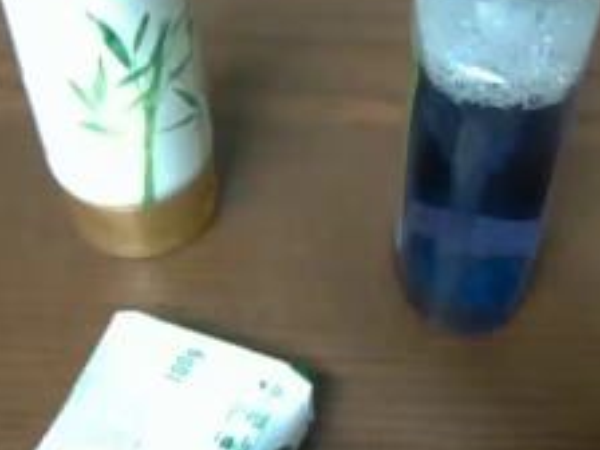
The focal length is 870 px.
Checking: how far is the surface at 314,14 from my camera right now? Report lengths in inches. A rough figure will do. 14 in
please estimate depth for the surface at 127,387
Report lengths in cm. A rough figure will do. 21 cm
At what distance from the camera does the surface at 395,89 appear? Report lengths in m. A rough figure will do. 0.33 m
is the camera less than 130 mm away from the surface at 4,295 no
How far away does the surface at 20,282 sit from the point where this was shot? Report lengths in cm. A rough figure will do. 27 cm
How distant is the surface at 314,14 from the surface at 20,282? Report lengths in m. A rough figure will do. 0.16 m
